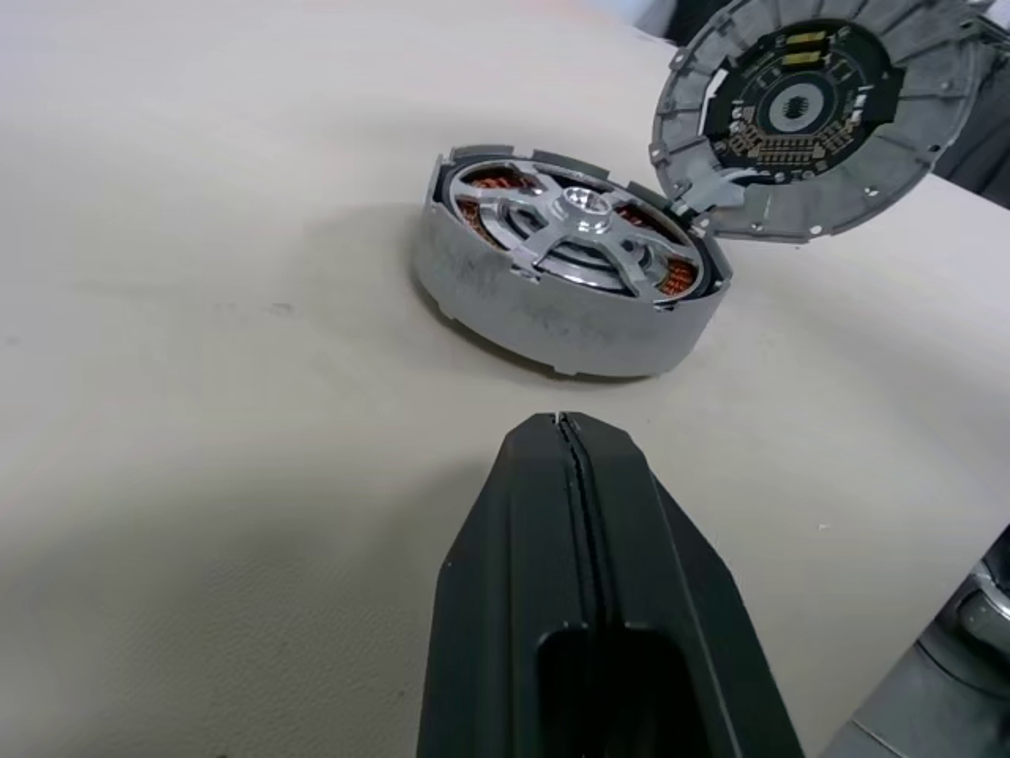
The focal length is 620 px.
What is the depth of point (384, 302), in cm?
16.9
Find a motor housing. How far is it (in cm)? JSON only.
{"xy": [553, 324], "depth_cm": 15.7}
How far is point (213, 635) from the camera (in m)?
0.09
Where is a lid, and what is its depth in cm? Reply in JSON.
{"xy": [805, 103], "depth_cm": 17.3}
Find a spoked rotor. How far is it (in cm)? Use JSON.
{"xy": [576, 237], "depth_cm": 17.1}
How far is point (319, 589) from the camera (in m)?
0.10
